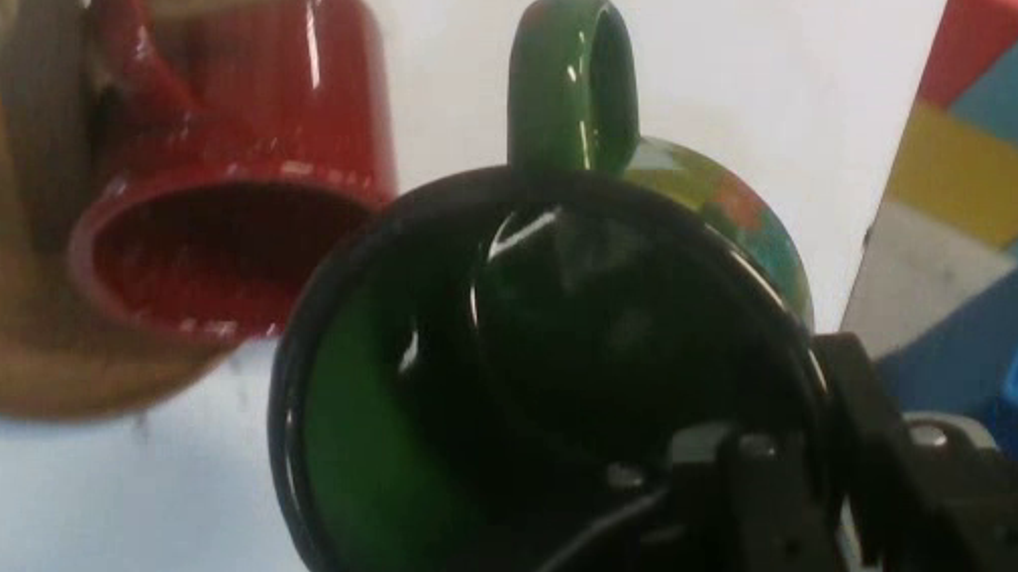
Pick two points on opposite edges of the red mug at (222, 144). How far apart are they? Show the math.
Actual size ≈ 8.3 cm
Opposite edges: (95, 134), (393, 159)
Size in pixels = √((393 − 95)² + (159 − 134)²) = 299 px
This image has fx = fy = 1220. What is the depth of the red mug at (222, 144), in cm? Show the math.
Depth = focal length × actual size / size in pixels = 1220 × 8.3 / 299 = 33.9 cm
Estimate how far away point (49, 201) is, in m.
0.380
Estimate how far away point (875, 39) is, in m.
0.594
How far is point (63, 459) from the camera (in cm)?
40.0
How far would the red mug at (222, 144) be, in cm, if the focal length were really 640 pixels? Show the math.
Depth = focal length × actual size / size in pixels = 640 × 8.3 / 299 = 17.8 cm
